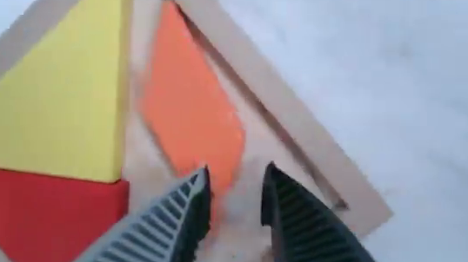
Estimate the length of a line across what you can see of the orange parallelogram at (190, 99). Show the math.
Actual size ≈ 2.7 cm
Endpoints: (148, 126), (220, 82)
Apparent size = √((220 − 148)² + (126 − 82)²) = 84 px
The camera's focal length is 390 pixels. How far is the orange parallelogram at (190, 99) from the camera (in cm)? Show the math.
Depth = focal length × actual size ÷ apparent size = 390 × 2.7 ÷ 84 = 12.5 cm
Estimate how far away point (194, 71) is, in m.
0.12
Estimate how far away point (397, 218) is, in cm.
12.5
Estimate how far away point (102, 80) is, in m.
0.13
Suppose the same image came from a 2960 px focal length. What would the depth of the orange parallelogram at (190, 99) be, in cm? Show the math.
Depth = focal length × actual size ÷ apparent size = 2960 × 2.7 ÷ 84 = 95.1 cm
